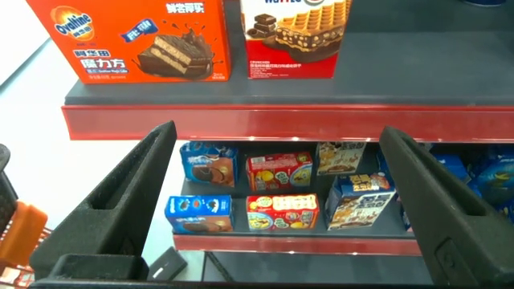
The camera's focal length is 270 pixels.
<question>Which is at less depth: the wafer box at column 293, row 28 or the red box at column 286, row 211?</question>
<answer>Of the two, the wafer box at column 293, row 28 and the red box at column 286, row 211, the one nearest the camera is the wafer box.</answer>
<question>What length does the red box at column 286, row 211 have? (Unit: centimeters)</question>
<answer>The actual length of the red box at column 286, row 211 is close to 14.0 cm.</answer>
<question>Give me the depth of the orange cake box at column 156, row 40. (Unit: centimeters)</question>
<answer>By my estimate, the orange cake box at column 156, row 40 is 25.9 cm from the camera.</answer>
